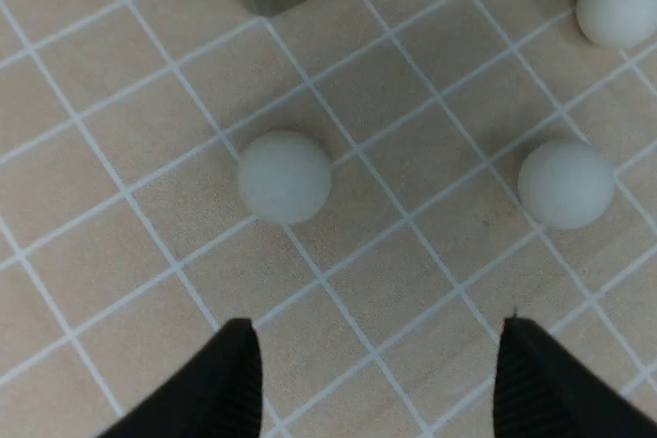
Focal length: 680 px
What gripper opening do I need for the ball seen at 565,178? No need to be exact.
About 0.04 m
